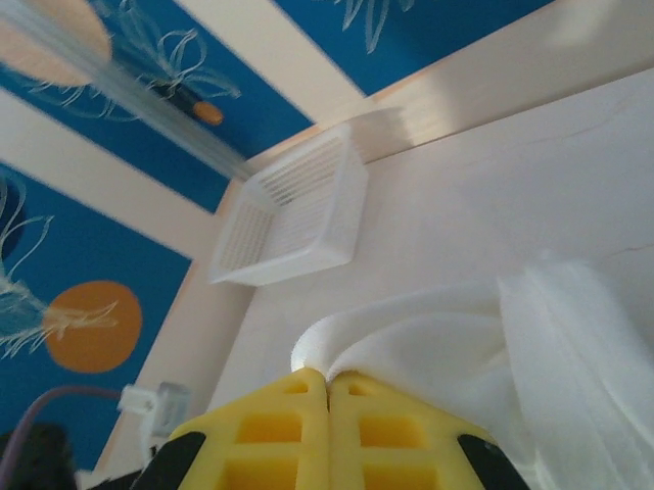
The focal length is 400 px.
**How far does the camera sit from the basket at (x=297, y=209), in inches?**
33.7 in.

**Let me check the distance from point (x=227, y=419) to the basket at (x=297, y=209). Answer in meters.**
0.797 m.

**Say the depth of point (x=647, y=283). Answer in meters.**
0.345 m.

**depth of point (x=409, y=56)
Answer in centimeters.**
53.2 cm.

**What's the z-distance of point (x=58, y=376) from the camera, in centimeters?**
65.8 cm.

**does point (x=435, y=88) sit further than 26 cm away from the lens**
Yes.

